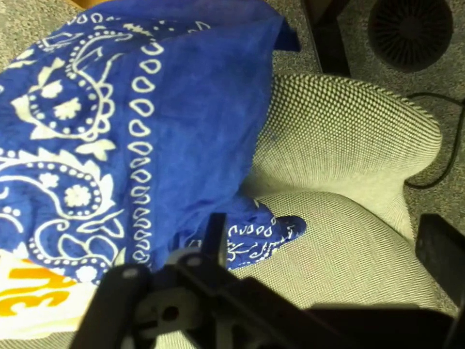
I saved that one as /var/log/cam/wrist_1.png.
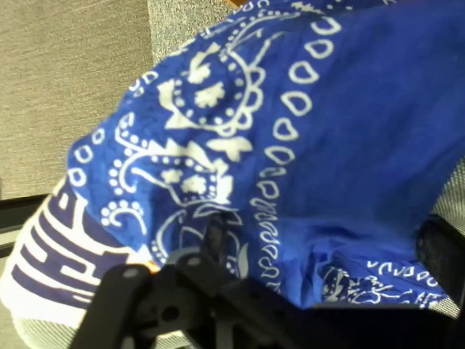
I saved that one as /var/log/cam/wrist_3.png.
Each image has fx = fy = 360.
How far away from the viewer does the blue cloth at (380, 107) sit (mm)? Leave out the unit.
113
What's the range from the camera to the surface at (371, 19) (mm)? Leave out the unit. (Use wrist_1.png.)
859
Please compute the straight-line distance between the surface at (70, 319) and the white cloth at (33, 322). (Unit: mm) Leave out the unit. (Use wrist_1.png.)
23
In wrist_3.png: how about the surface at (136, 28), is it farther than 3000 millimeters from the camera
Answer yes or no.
no
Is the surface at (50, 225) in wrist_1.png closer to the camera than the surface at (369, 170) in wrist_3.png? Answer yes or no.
no
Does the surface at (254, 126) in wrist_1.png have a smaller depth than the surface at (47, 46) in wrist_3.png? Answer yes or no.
yes
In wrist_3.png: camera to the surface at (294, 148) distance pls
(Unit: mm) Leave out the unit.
119
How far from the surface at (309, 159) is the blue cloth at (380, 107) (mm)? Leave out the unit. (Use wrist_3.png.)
29
